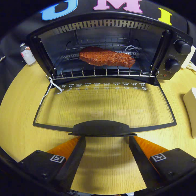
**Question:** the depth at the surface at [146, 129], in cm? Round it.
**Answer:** Around 14 centimetres

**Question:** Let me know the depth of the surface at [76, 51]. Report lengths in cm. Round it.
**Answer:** Around 25 centimetres

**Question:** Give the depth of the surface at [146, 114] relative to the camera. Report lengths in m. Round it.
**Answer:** Around 0.16 metres

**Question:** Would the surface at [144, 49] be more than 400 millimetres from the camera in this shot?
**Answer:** No

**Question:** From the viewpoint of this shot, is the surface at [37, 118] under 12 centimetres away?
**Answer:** No

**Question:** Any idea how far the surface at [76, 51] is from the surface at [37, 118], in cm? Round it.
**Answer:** Around 26 centimetres

